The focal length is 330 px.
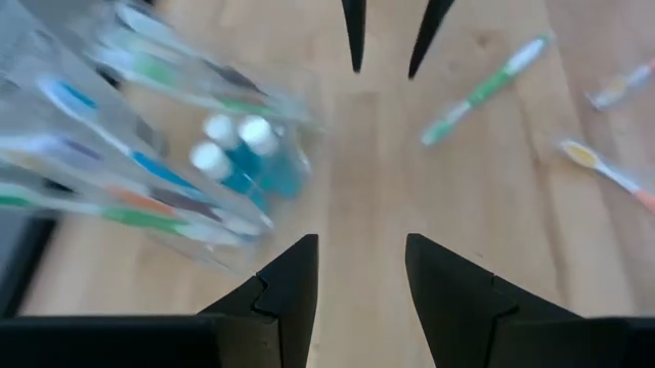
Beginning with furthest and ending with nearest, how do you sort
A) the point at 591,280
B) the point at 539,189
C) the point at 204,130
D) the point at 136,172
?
the point at 204,130
the point at 539,189
the point at 591,280
the point at 136,172

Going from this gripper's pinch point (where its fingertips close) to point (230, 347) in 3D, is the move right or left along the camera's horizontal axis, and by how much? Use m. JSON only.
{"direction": "left", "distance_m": 0.022}

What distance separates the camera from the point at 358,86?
0.36 meters

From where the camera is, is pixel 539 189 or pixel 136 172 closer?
pixel 136 172

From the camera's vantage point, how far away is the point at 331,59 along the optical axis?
1.275 feet

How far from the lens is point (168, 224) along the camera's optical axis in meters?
0.25

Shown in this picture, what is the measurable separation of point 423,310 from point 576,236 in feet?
0.80

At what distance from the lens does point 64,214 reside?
1.186 feet

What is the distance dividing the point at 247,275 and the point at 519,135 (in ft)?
0.93

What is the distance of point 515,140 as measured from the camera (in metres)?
0.31

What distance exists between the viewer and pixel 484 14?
1.236 feet

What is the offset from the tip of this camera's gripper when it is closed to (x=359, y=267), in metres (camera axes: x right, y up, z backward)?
(0.015, -0.049, -0.174)

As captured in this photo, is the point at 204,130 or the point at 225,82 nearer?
the point at 225,82

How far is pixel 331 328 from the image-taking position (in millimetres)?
267

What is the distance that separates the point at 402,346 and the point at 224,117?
22.3 centimetres

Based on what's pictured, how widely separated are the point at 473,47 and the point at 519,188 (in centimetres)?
17.1

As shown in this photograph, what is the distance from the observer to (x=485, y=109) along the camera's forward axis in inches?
12.81

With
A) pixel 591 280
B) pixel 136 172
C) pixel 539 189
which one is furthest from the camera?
pixel 539 189

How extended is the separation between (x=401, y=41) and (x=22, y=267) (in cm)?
46.4

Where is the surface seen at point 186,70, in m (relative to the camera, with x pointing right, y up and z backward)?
(-0.106, 0.087, -0.245)

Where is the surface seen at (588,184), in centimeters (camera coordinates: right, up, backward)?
(22.0, 0.2, -27.8)

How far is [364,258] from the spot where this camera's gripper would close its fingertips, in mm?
182

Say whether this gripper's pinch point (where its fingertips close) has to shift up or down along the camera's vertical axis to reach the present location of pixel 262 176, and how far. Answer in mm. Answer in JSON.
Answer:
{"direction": "up", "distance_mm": 29}

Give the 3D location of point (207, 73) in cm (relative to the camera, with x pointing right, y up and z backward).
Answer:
(-9.6, 8.9, -25.6)

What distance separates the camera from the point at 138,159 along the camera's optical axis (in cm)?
22.7

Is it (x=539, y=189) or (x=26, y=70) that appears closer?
(x=26, y=70)

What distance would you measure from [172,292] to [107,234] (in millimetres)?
106
